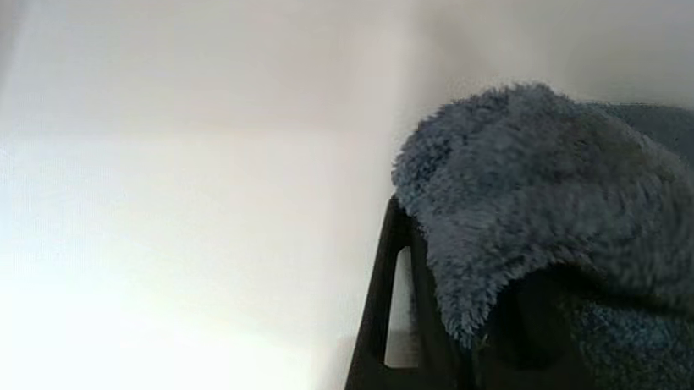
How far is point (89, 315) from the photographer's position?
0.234 m

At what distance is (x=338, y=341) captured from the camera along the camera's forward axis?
0.204 metres

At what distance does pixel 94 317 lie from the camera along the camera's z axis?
232mm

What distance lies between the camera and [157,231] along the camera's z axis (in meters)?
0.235

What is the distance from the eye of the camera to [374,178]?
0.689 ft
